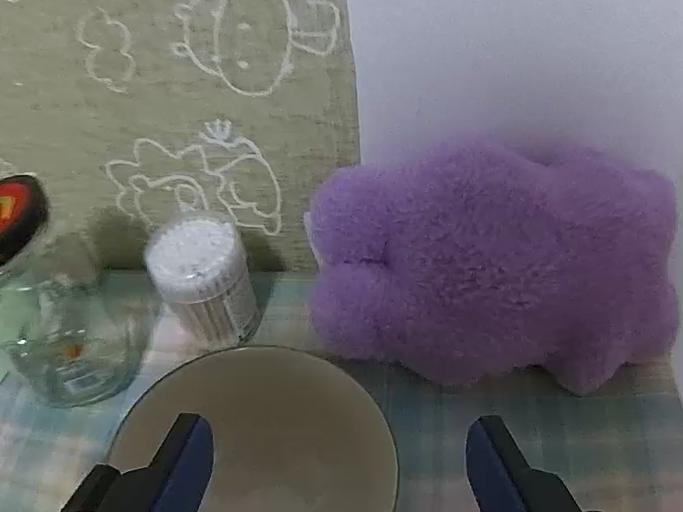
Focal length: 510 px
Would the purple plush seen at (472, 261) make it through a 71 millimetres-wide passage? Return a boolean. Answer: false
What is the distance between the camera and the purple plush seen at (472, 261)? Tell me briefly. Answer: About 240 millimetres.
